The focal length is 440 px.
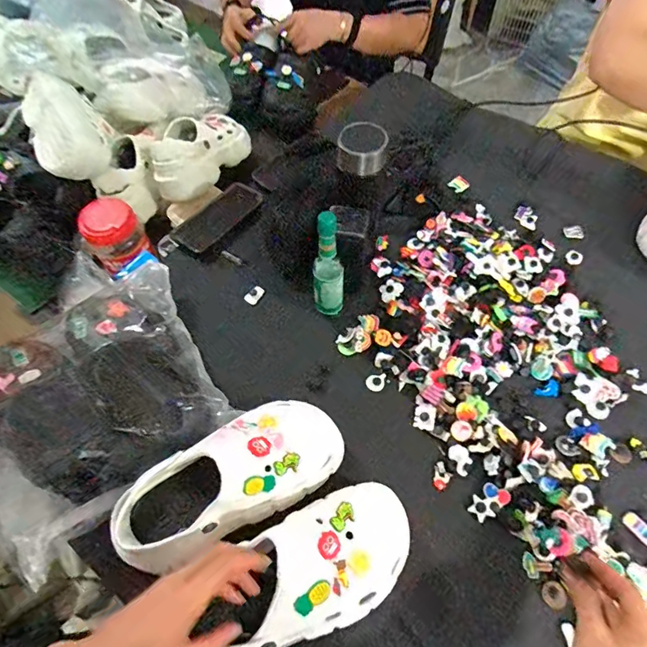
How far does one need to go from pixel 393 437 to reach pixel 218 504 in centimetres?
22.9

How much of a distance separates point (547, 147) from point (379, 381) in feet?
1.841

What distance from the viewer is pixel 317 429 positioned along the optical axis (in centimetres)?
48.9

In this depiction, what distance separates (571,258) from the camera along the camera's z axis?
2.184 ft

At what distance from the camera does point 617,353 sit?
588mm

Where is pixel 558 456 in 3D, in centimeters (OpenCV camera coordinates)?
(27.8, 15.8, 51.6)

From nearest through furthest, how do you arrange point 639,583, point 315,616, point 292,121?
1. point 315,616
2. point 639,583
3. point 292,121

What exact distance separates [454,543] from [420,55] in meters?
1.330

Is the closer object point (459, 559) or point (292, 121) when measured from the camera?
point (459, 559)

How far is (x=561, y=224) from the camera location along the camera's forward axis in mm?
702

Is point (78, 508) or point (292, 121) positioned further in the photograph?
point (292, 121)

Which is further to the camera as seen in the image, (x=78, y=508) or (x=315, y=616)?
(x=78, y=508)

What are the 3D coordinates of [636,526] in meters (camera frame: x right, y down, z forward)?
(0.345, 0.223, 0.481)

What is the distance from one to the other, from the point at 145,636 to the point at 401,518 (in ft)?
0.822

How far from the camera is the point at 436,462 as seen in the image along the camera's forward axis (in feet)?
1.718

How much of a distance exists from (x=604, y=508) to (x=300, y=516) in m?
0.345

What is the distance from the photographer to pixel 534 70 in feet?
6.740

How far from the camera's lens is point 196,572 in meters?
0.348

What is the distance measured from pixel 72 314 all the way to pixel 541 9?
99.16 inches

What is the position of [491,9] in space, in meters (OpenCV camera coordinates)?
(0.829, -1.551, 2.155)

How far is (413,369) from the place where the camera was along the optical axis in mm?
575

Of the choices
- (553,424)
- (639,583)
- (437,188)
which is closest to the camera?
(639,583)

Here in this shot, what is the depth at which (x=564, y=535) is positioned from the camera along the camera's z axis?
1.538 ft
